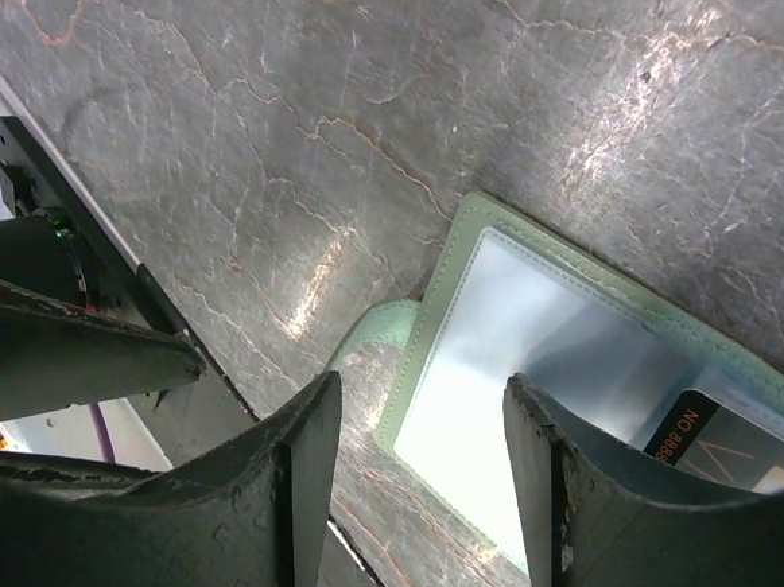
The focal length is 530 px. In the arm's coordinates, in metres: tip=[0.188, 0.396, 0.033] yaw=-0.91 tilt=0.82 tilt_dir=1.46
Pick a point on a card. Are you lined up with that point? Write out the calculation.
Card: pixel (707, 442)
Going straight down, the gripper lands at: (463, 359)
Error right in the picture ≈ 0.071 m
Error up in the picture ≈ -0.001 m
Picture right, in the arm's axes = (cos(yaw), sin(yaw)) = (cos(-0.91), sin(-0.91)) = (0.614, -0.790)
Picture up, in the arm's axes = (-sin(yaw), cos(yaw)) = (0.790, 0.614)
Move = error right × picture right + error up × picture up = 0.071 × (0.614, -0.790) + (-0.001) × (0.790, 0.614) = (0.043, -0.057) m
Goal = tip + move = (0.188, 0.396) + (0.043, -0.057) = (0.231, 0.339) m
Distance to move = √(0.043² + (-0.057)²) = 0.071 m
Lined up (within 0.02 m)? 0.071 ≥ 0.02, so no
